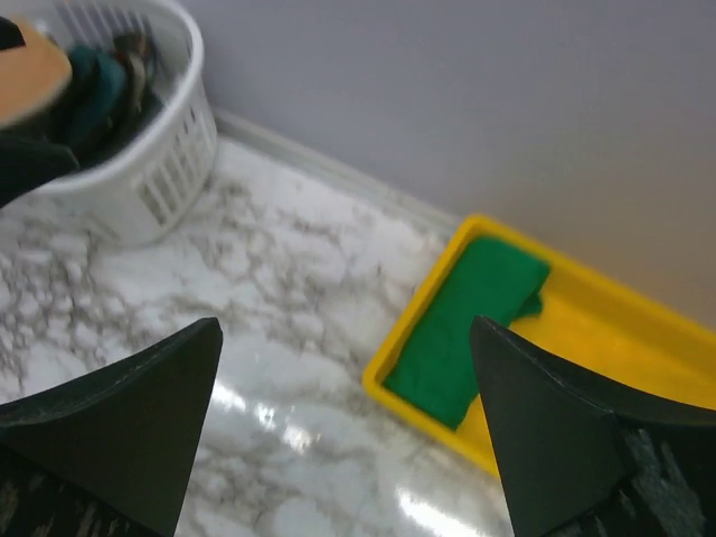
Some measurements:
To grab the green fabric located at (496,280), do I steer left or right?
right
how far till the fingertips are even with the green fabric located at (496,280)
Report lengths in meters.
0.219
